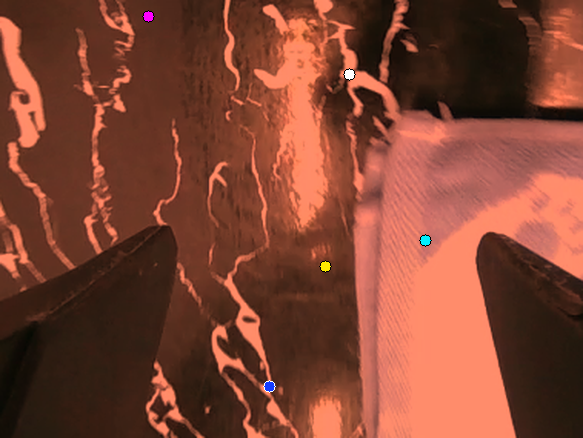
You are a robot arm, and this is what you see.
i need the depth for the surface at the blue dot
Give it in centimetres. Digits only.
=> 27.6
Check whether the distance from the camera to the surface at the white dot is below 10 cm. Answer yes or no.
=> No
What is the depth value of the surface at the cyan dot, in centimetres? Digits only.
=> 20.5
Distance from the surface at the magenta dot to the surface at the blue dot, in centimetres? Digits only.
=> 16.5
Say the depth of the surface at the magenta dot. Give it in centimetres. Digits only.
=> 21.9
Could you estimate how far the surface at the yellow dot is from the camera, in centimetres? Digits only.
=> 24.3
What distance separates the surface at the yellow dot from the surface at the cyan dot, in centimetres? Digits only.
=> 5.1
